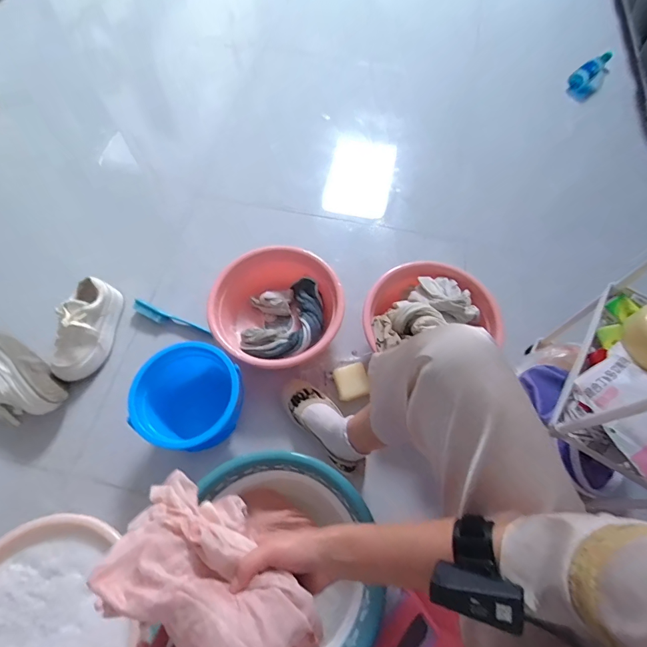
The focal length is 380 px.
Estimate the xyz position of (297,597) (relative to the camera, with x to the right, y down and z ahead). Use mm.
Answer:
(-26, 266, 368)

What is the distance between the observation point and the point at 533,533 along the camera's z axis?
0.333 m

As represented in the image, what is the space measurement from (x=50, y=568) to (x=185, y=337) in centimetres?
50.3

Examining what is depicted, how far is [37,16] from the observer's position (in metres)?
1.808

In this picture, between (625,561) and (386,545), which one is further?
(386,545)

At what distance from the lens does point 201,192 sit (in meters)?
1.689

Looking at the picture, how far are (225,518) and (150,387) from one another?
0.416 metres

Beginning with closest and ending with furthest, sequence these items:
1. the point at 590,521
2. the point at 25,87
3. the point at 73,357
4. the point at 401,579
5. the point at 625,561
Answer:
the point at 625,561, the point at 590,521, the point at 401,579, the point at 73,357, the point at 25,87

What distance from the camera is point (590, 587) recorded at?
269 millimetres

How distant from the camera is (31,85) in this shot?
1787 mm

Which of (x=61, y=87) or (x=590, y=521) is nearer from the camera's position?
(x=590, y=521)

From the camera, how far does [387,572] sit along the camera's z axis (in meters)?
0.373

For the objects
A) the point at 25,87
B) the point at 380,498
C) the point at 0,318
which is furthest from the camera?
the point at 25,87

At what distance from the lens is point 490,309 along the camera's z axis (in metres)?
0.887

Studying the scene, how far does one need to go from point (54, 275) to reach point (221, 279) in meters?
1.074

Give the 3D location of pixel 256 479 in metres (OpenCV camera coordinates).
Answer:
(-0.132, 0.308, 0.746)

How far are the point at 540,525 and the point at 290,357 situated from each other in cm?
58.6

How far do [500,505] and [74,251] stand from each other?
70.40 inches

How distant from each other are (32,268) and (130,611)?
157.8 cm

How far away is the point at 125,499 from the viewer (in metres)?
0.806

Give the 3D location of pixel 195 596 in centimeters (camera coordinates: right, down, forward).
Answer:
(-12.1, 25.7, 35.6)

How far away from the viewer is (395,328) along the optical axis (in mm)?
845

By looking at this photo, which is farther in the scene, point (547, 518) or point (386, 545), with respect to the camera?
point (386, 545)
